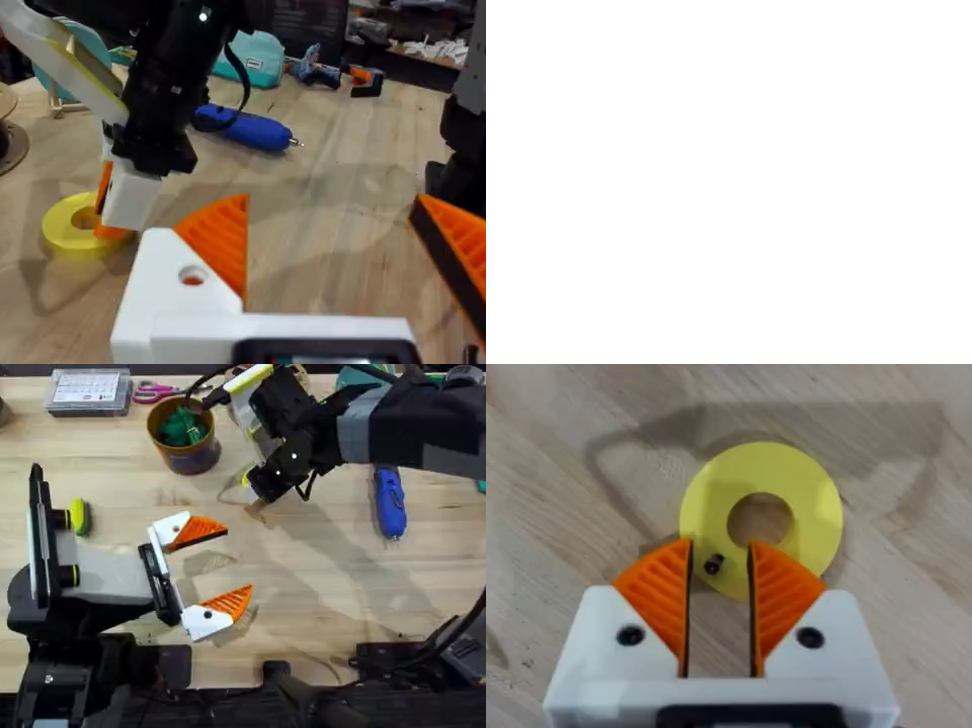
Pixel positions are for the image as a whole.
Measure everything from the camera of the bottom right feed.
As far as I can tell, the small black screw near (713, 564) is 0.206 meters from the camera.
Between point (908, 672) and point (680, 438), the more distant from the lens is point (908, 672).
In this photo, of point (502, 403) and point (932, 580), the more distant one is point (932, 580).
As far as I can tell, point (881, 442) is 0.215 meters from the camera.
